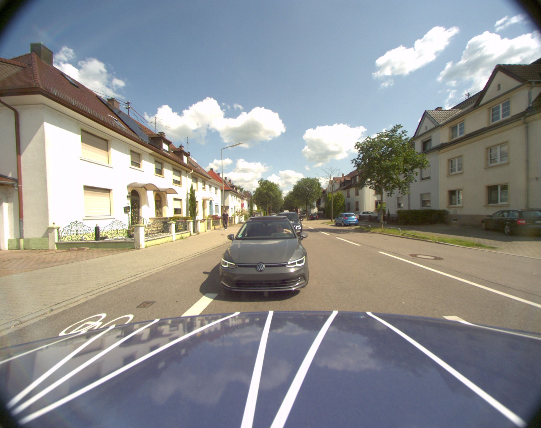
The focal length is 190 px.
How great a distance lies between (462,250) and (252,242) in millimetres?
9133

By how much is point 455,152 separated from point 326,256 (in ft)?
63.4

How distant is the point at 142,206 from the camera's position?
13.7 m

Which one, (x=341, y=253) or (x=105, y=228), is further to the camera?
(x=105, y=228)

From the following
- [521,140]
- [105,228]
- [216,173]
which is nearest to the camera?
[105,228]

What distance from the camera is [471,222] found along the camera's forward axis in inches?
630

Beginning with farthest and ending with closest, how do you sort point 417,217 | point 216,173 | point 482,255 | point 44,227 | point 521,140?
point 216,173, point 417,217, point 521,140, point 44,227, point 482,255

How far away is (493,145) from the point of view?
47.0 feet

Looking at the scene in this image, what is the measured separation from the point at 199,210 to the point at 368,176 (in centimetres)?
1892

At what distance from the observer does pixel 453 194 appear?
58.9 feet

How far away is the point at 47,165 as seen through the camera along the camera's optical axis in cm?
794

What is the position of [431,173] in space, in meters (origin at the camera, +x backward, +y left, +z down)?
(-20.13, -16.94, -4.49)

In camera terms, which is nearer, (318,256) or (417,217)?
(318,256)

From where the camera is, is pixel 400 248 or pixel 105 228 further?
pixel 105 228

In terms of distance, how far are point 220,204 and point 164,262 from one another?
2691cm

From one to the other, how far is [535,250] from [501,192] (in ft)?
31.6

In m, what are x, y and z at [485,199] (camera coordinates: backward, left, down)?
(-14.99, -16.85, -1.33)

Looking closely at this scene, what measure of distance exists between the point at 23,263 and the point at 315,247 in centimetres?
1059

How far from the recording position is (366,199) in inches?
1401

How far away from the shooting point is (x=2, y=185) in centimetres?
745

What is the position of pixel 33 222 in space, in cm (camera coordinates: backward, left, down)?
(-791, 992, 28)

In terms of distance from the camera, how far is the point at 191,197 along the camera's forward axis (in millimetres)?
20067

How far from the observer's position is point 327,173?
26.1 metres
